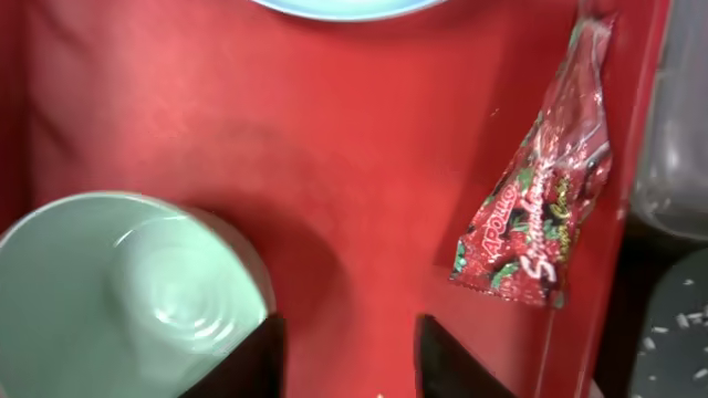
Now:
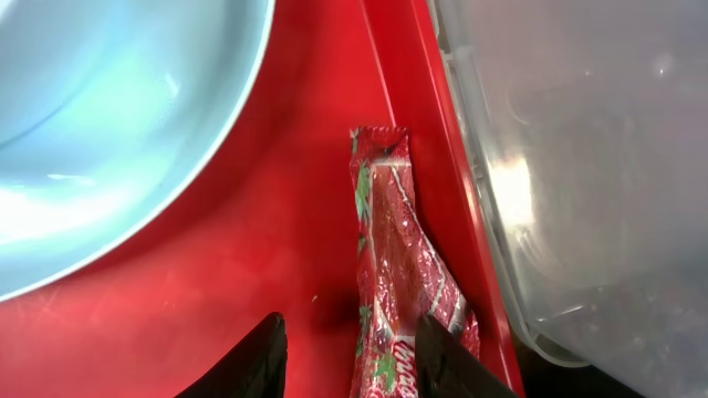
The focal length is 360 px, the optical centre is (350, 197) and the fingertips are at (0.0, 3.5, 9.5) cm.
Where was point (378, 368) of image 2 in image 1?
[520, 175]
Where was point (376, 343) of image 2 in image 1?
[527, 155]
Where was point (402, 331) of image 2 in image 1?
[551, 159]
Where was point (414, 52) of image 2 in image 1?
out of view
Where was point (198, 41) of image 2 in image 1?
out of view
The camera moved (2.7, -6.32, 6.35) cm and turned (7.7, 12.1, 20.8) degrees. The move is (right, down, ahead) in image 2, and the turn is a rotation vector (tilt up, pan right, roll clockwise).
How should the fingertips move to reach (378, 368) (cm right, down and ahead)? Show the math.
Same point in image 1: (520, 175)
Lens distortion: small
Without the rotation = (520, 175) rotated by (-7.7, -12.1, -20.8) degrees = (426, 181)
Shift in y = 181 - 368 = -187 px
Pixels from centre = 181 - 197 = -16 px
Depth = (focal length · move down - pixels from centre · move ahead) / shift = (360 · (-6.32) - (-16) · 6.35) / (-187) = (-2275.2 - (-101.6)) / (-187) = -2173.6 / (-187) = 11.6 cm
Right of the camera = (x - centre x) · depth / focal length = (378 - 350) · 11.6 / 360 = 0.9 cm
Down from the camera = (y - centre y) · depth / focal length = (368 - 197) · 11.6 / 360 = 5.5 cm
From the fingertips = (right, down, depth) - fingertips = (0.9, 5.5, 11.6) - (0.0, 3.5, 9.5) = (0.9, 2.0, 2.1) cm
Is that point where the fingertips would close? no
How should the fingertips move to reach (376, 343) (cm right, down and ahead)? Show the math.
Same point in image 1: (527, 155)
Lens distortion: small
Without the rotation = (527, 155) rotated by (-7.7, -12.1, -20.8) degrees = (424, 162)
Shift in y = 162 - 343 = -181 px
Pixels from centre = 162 - 197 = -35 px
Depth = (focal length · move down - pixels from centre · move ahead) / shift = (360 · (-6.32) - (-35) · 6.35) / (-181) = (-2275.2 - (-222.25)) / (-181) = -2052.95 / (-181) = 11.3 cm
Right of the camera = (x - centre x) · depth / focal length = (376 - 350) · 11.3 / 360 = 0.8 cm
Down from the camera = (y - centre y) · depth / focal length = (343 - 197) · 11.3 / 360 = 4.6 cm
From the fingertips = (right, down, depth) - fingertips = (0.8, 4.6, 11.3) - (0.0, 3.5, 9.5) = (0.8, 1.1, 1.8) cm
Is that point where the fingertips would close? no
